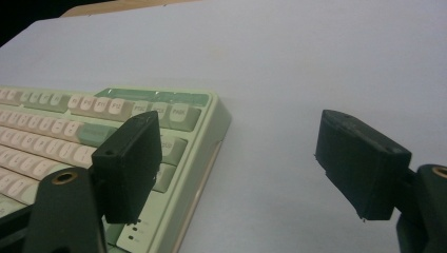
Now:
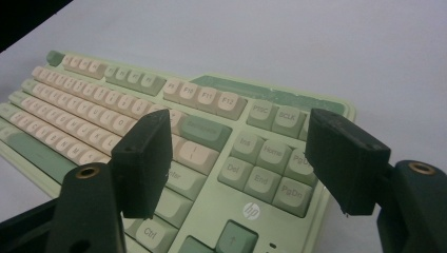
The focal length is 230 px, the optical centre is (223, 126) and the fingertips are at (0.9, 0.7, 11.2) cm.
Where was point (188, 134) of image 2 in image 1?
[83, 140]
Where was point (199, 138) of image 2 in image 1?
[91, 141]
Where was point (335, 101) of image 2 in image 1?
[202, 93]
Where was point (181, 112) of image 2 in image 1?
[80, 122]
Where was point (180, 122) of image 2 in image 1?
[77, 131]
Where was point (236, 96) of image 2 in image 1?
[123, 101]
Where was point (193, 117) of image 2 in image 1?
[89, 125]
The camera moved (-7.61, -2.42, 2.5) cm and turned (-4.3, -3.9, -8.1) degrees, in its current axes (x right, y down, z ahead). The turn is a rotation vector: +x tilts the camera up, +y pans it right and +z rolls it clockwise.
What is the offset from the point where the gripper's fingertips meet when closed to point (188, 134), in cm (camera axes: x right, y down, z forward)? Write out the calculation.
In image 1: (83, 140)
Lens distortion: small
Without the rotation = (83, 140) rotated by (4.3, 3.9, 8.1) degrees = (104, 105)
Parallax in x = 104 - 188 = -84 px
Pixels from centre = 104 - 223 = -119 px
Depth = (focal length * move right - pixels from centre * move ahead) / parallax = (230 * (-7.61) - (-119) * 2.5) / (-84) = (-1750.3 - (-297.5)) / (-84) = -1452.8 / (-84) = 17.3 cm
Right of the camera = (x - centre x) * depth / focal length = (188 - 223) * 17.3 / 230 = -2.6 cm
Down from the camera = (y - centre y) * depth / focal length = (134 - 126) * 17.3 / 230 = 0.6 cm
Offset = (right, down, depth) - fingertips = (-2.6, 0.6, 17.3) - (0.9, 0.7, 11.2) = (-3.5, -0.1, 6.1) cm
Between the fingers? no
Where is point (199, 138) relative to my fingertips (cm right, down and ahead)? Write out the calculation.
In image 1: (91, 141)
Lens distortion: small
Without the rotation = (91, 141) rotated by (4.3, 3.9, 8.1) degrees = (111, 107)
Parallax in x = 111 - 199 = -88 px
Pixels from centre = 111 - 223 = -112 px
Depth = (focal length * move right - pixels from centre * move ahead) / parallax = (230 * (-7.61) - (-112) * 2.5) / (-88) = (-1750.3 - (-280)) / (-88) = -1470.3 / (-88) = 16.7 cm
Right of the camera = (x - centre x) * depth / focal length = (199 - 223) * 16.7 / 230 = -1.7 cm
Down from the camera = (y - centre y) * depth / focal length = (138 - 126) * 16.7 / 230 = 0.9 cm
Offset = (right, down, depth) - fingertips = (-1.7, 0.9, 16.7) - (0.9, 0.7, 11.2) = (-2.6, 0.2, 5.5) cm
Between the fingers? no
